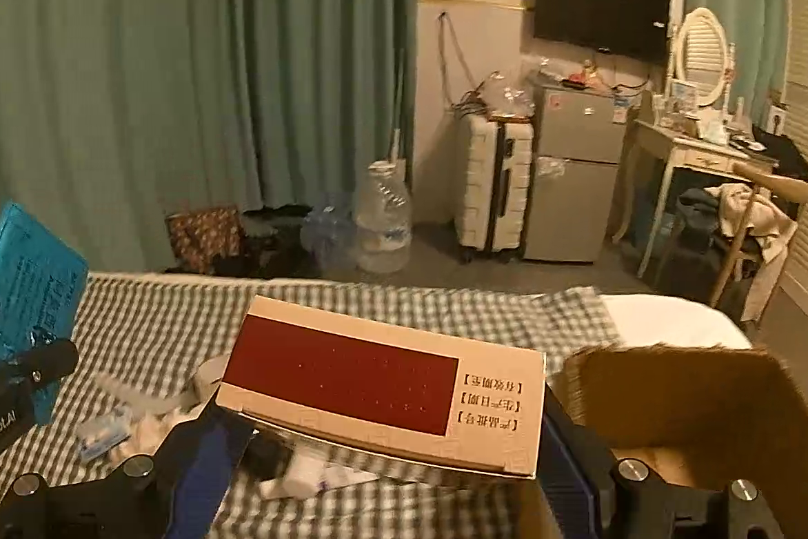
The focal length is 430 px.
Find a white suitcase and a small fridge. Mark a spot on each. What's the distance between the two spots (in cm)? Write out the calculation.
White suitcase: pixel (496, 152), depth ~ 165.9 cm
Small fridge: pixel (580, 136), depth ~ 159.9 cm
Offset in the image plane ~ 37.3 cm
Depth offset = 165.9 - 159.9 = 6.0 cm
Total distance = sqrt(offset in the image plane**2 + depth offset**2) = sqrt(37.3**2 + 6.0**2) = 37.8 cm
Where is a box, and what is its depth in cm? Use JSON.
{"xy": [319, 377], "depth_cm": 9.1}
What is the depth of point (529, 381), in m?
0.09
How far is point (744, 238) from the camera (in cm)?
123.7
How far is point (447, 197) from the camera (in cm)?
216.4
